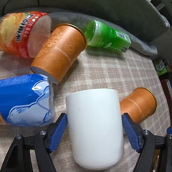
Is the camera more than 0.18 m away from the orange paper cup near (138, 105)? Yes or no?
No.
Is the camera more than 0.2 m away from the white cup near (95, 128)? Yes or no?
No.
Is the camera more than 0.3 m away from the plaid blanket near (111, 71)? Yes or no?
No.
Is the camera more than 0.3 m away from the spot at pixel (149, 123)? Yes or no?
No.
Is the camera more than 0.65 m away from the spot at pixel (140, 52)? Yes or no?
No.
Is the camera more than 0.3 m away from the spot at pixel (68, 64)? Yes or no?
No.
